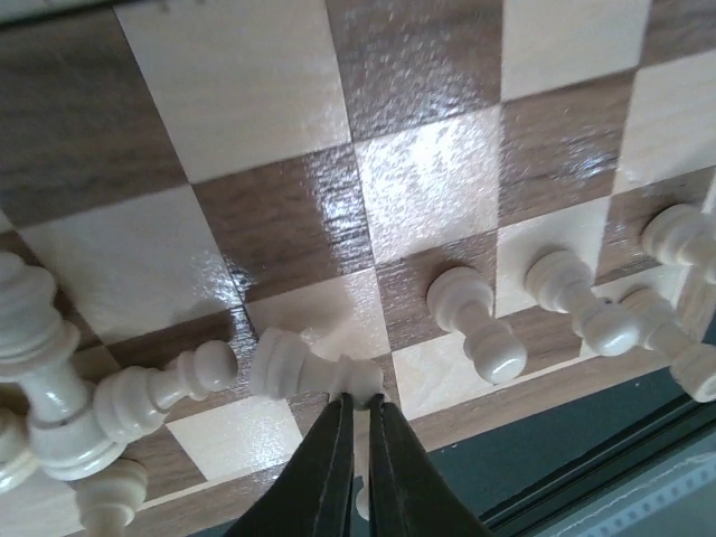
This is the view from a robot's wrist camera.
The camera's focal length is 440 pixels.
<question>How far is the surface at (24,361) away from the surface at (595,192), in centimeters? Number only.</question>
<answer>12.4</answer>
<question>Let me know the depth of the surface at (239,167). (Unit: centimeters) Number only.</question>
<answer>7.9</answer>
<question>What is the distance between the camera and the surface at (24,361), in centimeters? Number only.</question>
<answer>7.5</answer>
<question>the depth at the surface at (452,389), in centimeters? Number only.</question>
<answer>13.6</answer>
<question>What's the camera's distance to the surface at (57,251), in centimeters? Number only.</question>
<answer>7.9</answer>
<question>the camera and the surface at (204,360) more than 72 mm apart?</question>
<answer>Yes</answer>
